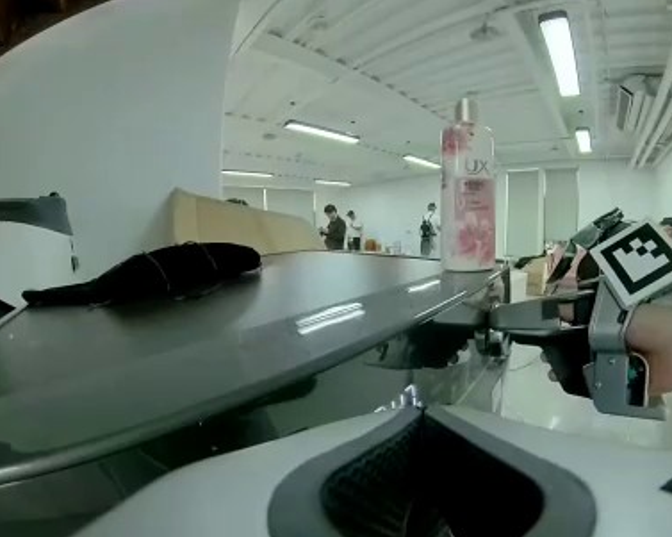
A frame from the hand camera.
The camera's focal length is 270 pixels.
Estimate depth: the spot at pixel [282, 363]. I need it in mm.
Roughly 119 millimeters from the viewpoint.
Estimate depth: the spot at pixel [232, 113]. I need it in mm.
Roughly 3490 millimeters from the viewpoint.
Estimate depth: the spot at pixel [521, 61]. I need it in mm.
Roughly 1785 millimeters from the viewpoint.
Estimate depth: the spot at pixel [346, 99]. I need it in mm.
Roughly 3107 millimeters from the viewpoint.
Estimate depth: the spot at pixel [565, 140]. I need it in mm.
Roughly 2869 millimeters from the viewpoint.
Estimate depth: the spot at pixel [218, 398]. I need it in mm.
Roughly 96 millimeters from the viewpoint.
